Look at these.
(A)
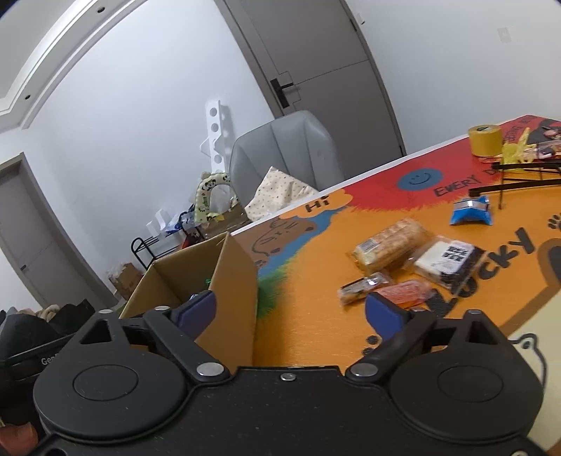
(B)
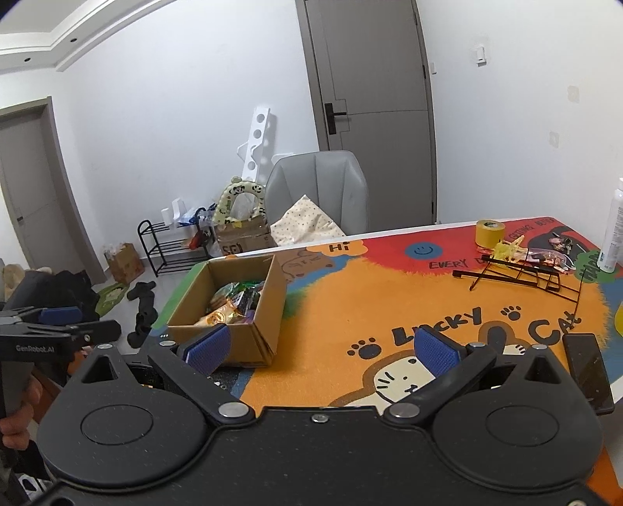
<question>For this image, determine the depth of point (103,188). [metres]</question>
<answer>2.14</answer>
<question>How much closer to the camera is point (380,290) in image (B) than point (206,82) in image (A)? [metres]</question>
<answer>1.08</answer>
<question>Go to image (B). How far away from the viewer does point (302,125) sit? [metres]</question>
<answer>1.96</answer>
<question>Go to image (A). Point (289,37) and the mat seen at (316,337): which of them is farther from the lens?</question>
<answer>point (289,37)</answer>
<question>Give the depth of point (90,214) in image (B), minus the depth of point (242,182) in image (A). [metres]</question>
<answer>1.14</answer>
